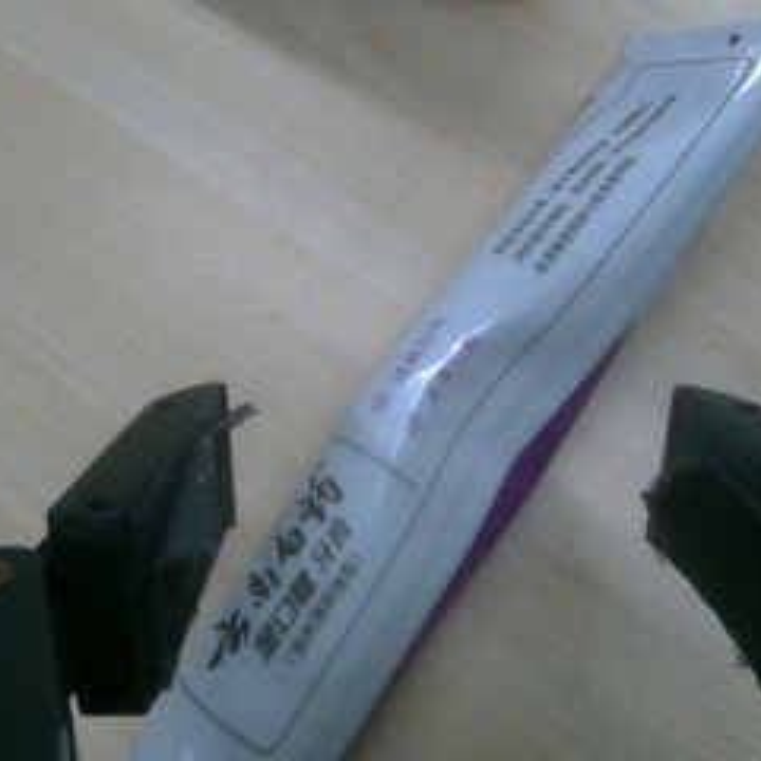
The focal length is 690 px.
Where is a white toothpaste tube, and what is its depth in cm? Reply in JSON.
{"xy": [461, 416], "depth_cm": 11.5}
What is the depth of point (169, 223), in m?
0.158
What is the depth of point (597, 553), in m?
0.132
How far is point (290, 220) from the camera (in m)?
0.157
